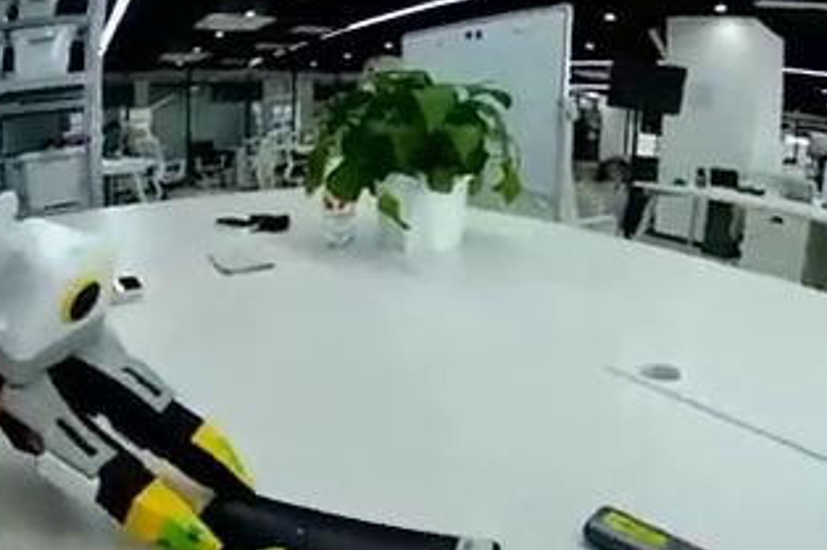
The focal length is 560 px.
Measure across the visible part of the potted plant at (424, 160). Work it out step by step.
True size ~ 33.3 cm
Opposite edges: (318, 137), (519, 181)
Size in pixels = sqrt((519 - 318)**2 + (181 - 137)**2) = 206 px
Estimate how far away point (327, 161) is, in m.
0.845
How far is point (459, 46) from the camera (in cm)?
178.2
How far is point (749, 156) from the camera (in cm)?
467.1
